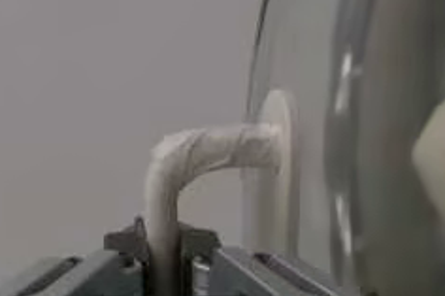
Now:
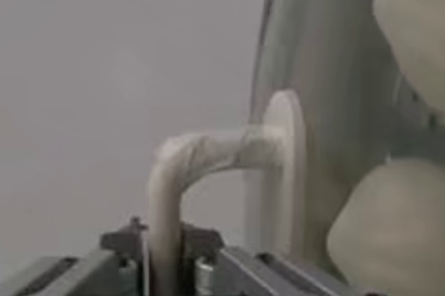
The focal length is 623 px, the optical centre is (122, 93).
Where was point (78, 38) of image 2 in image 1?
[133, 5]
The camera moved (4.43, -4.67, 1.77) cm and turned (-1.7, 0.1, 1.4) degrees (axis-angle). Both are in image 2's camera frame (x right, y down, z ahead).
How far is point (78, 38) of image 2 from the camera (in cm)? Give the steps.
Match in image 1: (133, 5)
Lens distortion: small
Without the rotation = (133, 5) rotated by (1.7, -0.1, -1.4) degrees = (130, -14)
Shift in x = 130 - 78 = 52 px
Pixels from centre = 130 - 122 = 8 px
Depth = (focal length · move right - pixels from centre · move ahead) / shift = (623 · 4.43 - 8 · 1.77) / 52 = (2759.89 - 14.16) / 52 = 2745.73 / 52 = 52.8 cm
